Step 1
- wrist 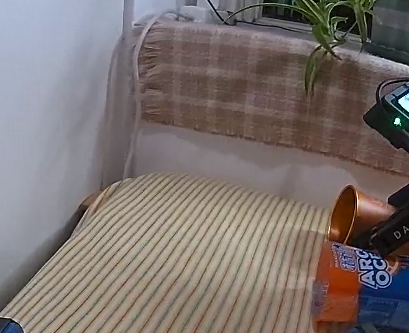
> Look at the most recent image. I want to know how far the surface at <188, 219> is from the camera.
41.6 cm
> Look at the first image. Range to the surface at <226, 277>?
33.0 cm
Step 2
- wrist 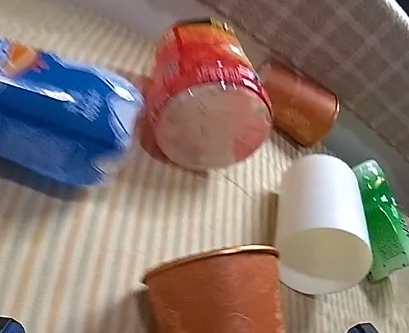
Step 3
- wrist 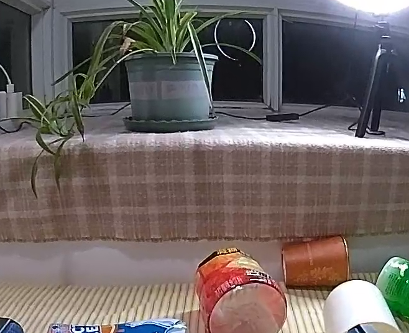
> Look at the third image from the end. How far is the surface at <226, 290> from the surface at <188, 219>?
11.8 cm
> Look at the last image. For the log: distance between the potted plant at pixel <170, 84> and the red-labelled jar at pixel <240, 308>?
34.5 cm
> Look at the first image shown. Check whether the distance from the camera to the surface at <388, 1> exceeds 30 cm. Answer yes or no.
yes
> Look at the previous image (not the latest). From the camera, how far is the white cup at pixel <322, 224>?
24.6 cm
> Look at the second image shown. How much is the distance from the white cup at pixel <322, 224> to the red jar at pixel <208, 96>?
11.2 cm
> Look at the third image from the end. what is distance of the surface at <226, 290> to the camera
31.4 cm
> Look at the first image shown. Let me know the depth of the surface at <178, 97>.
49.9 cm
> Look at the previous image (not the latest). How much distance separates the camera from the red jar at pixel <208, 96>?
24.1 cm
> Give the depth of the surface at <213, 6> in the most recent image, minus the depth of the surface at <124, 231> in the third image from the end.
78.4 cm
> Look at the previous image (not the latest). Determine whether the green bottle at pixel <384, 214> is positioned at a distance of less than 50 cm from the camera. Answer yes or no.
yes
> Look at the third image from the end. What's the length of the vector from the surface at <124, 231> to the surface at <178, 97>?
20.0 cm
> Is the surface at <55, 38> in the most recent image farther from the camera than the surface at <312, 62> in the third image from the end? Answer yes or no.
yes
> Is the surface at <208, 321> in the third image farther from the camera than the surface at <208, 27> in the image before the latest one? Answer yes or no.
yes
